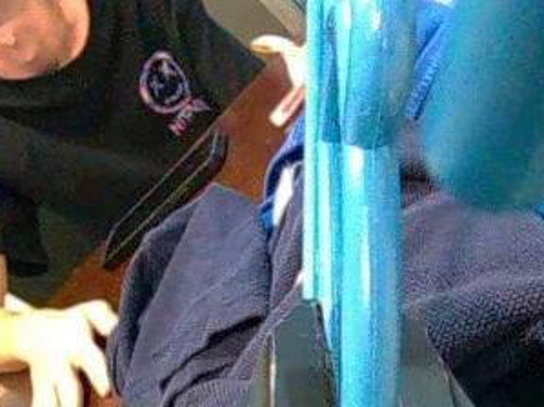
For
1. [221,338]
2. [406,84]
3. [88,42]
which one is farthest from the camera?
[88,42]

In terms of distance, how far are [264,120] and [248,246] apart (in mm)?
377

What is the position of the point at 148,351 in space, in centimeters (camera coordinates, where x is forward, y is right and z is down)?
(33.0, -5.7, 6.7)

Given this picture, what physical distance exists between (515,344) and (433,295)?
0.02 meters

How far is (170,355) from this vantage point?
31.0 cm

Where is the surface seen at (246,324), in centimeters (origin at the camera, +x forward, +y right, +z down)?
(27.5, -1.0, 4.5)

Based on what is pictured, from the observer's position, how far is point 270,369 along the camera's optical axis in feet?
0.28

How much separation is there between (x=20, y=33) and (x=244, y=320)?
0.74m

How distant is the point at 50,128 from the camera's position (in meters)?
0.97

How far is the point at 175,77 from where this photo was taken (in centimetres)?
98.1

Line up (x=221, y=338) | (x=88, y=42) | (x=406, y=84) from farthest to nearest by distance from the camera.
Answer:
(x=88, y=42), (x=221, y=338), (x=406, y=84)

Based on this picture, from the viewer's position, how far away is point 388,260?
0.07 metres

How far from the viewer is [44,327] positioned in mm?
625

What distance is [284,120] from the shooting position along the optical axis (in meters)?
0.63

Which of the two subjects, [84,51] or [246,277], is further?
[84,51]

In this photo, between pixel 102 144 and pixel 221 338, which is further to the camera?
pixel 102 144

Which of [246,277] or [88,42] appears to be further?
[88,42]

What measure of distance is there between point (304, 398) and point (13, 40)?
905 millimetres

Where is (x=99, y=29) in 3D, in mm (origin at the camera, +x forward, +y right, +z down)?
(949, -224, -223)

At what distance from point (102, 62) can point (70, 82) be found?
49 millimetres

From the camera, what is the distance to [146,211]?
0.76 meters

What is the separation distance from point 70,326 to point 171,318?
30.0cm

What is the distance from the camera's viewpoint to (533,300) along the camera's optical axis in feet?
0.52
